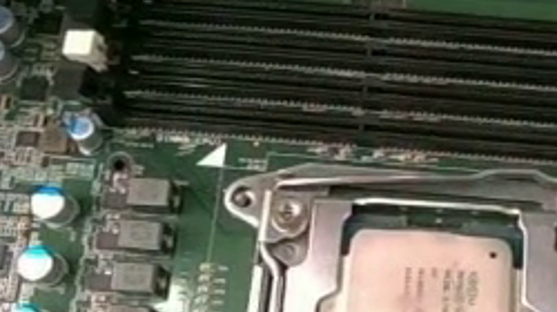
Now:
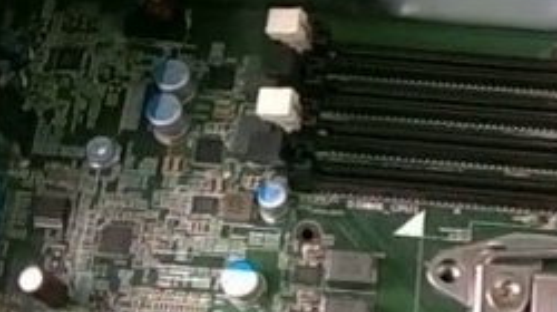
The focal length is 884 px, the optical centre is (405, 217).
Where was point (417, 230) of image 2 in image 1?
[219, 161]
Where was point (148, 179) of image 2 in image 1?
out of view
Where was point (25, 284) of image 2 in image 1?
out of view
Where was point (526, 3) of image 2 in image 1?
out of view
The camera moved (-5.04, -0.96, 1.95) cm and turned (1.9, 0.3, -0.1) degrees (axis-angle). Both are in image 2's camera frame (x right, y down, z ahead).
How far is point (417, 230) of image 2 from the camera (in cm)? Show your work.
In image 1: (219, 161)
Lens distortion: small
With the camera's turn undone = (219, 161) rotated by (-1.9, -0.3, 0.1) degrees = (215, 190)
Parallax in x = 215 - 417 = -202 px
Pixels from centre = 215 - 405 = -190 px
Depth = (focal length × move right - pixels from centre × move ahead) / parallax = (884 × (-5.04) - (-190) × 1.95) / (-202) = (-4455.36 - (-370.5)) / (-202) = -4084.86 / (-202) = 20.2 cm
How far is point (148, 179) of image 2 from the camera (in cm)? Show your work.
In image 1: out of view, so can't triangulate
Depth by eye ≈ 20.3 cm
